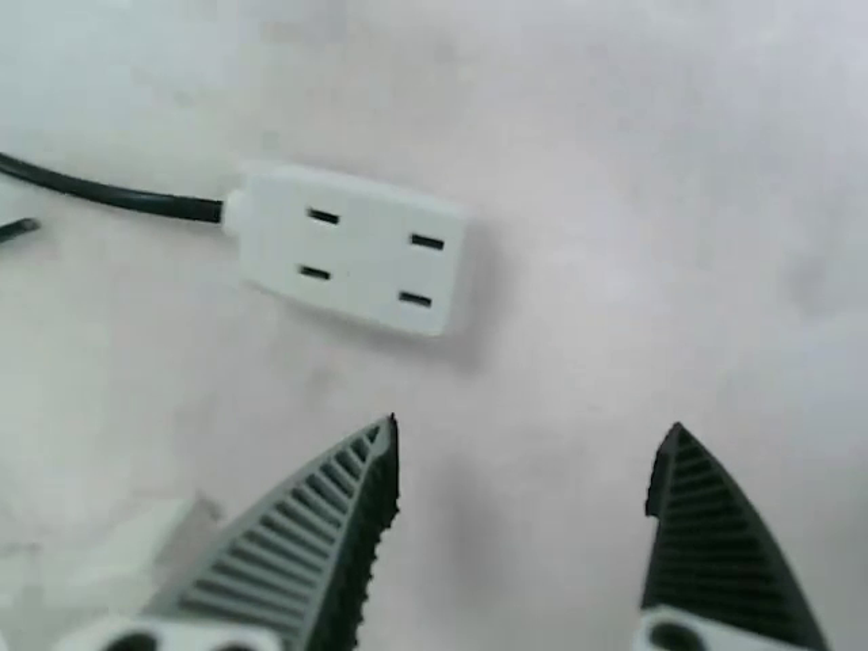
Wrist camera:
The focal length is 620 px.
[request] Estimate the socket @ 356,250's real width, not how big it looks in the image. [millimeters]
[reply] Close to 28 mm.
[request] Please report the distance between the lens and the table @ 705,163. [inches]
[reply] It's roughly 4.7 in from the lens.
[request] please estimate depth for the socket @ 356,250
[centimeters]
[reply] Looks like 12.7 cm.
